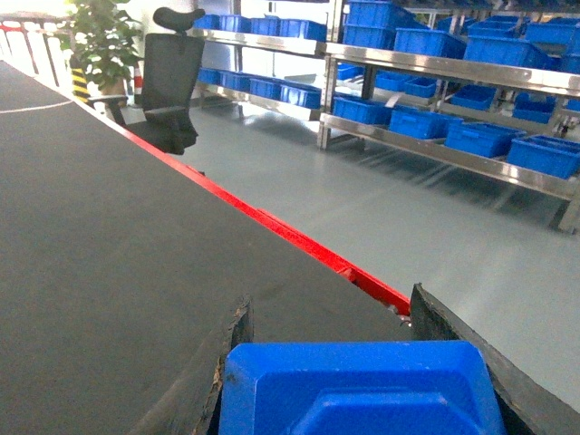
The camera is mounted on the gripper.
Depth reading at the surface at (x=332, y=290)? Round it. -> 19 in
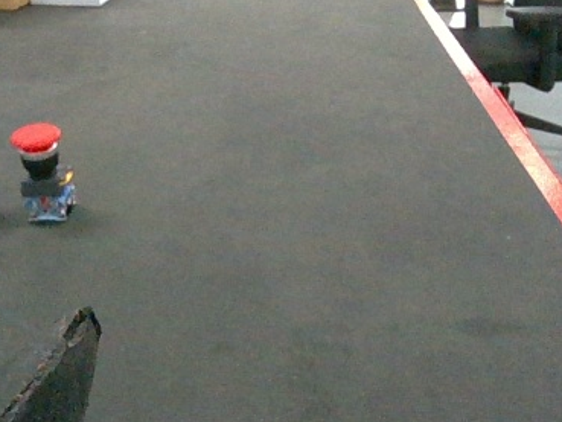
Depth reading at the surface at (x=22, y=279)? Round it. -> 18 in
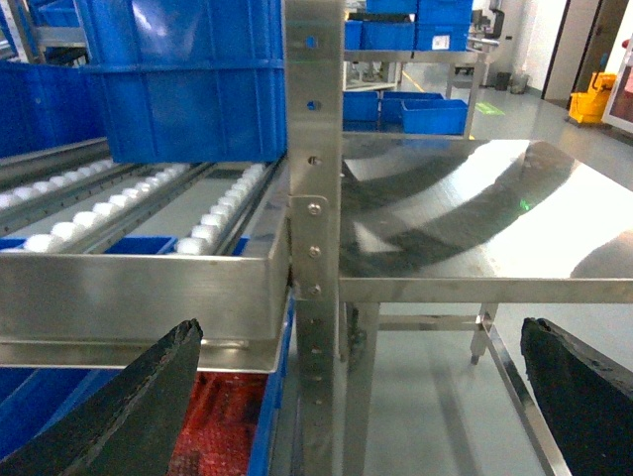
Depth reading at the rack post located at (x=314, y=198)? Round it. -> 15 in
